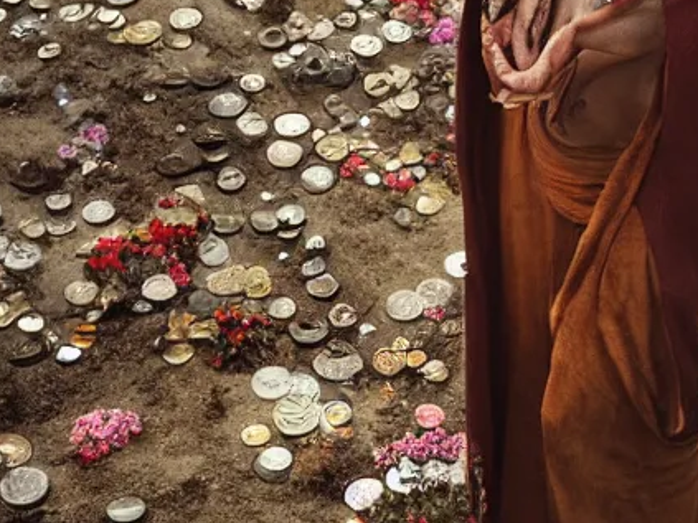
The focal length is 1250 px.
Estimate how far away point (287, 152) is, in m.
6.47
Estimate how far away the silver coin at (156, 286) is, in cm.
577.3
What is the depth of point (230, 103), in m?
6.70
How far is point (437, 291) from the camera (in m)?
5.76
